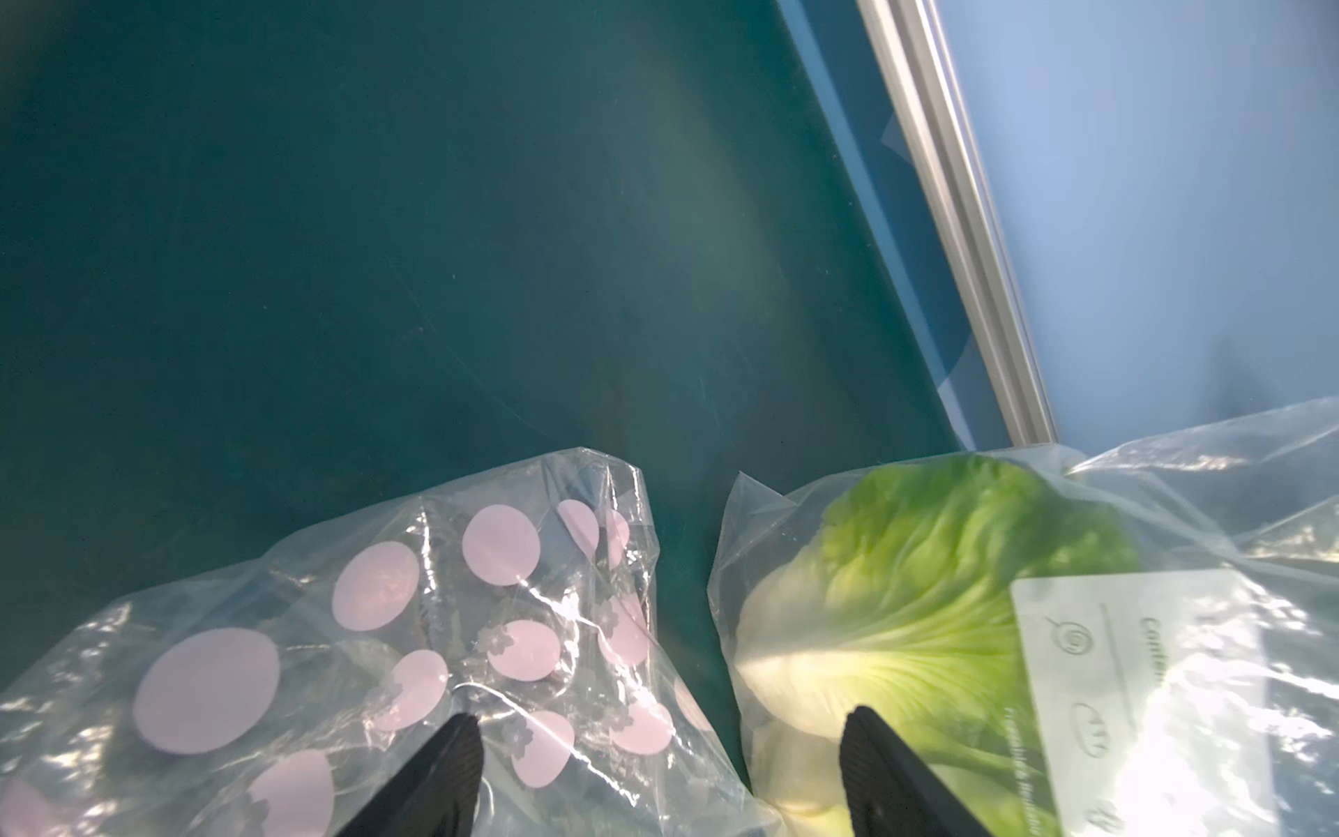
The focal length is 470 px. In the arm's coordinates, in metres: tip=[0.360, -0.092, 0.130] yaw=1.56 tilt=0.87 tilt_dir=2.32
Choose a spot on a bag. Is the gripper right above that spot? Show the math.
Bag: pixel (1109, 623)
Spot straight below the gripper: (469, 615)
Gap right in the image ≈ 0.137 m
Gap up in the image ≈ 0.006 m
Image right, in the arm's axes = (cos(yaw), sin(yaw)) = (cos(1.56), sin(1.56)) = (0.011, 1.000)
Image up, in the arm's axes = (-sin(yaw), cos(yaw)) = (-1.000, 0.011)
Move = gap right × image right + gap up × image up = 0.137 × (0.011, 1.000) + 0.006 × (-1.000, 0.011) = (-0.004, 0.137) m
New position = tip + move = (0.360, -0.092) + (-0.004, 0.137) = (0.356, 0.045) m
Distance to move = √((-0.004)² + 0.137²) = 0.137 m
Lined up (within 0.02 m)? 0.137 ≥ 0.02, so no
